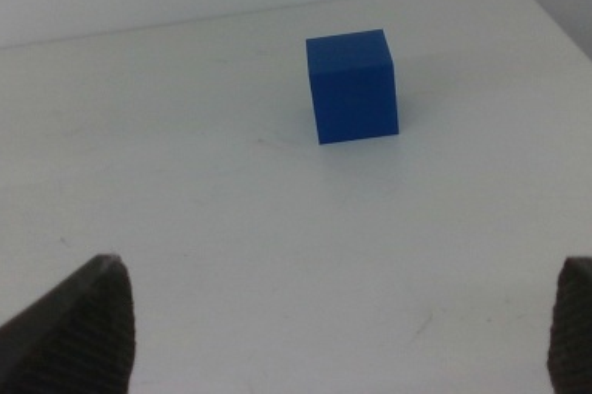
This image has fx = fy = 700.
Sideways adjustment for the blue cube? Use a full sentence. The left/right displacement of the blue cube relative to the tool tip is 0.017 metres right.
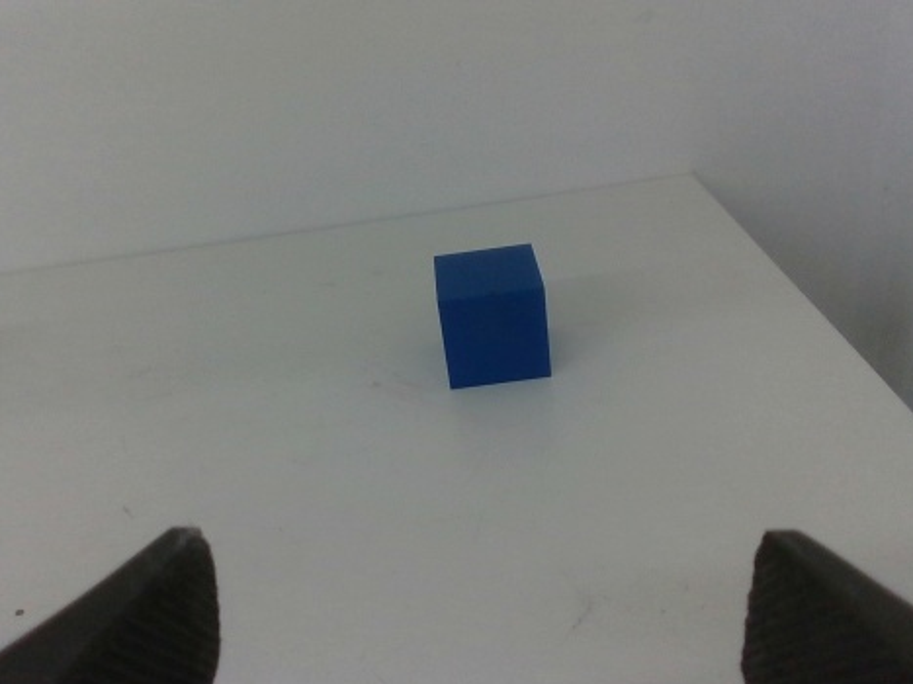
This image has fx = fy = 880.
Sideways adjustment for the blue cube? Use a full sentence. The left/right displacement of the blue cube relative to the tool tip is 0.017 metres right.
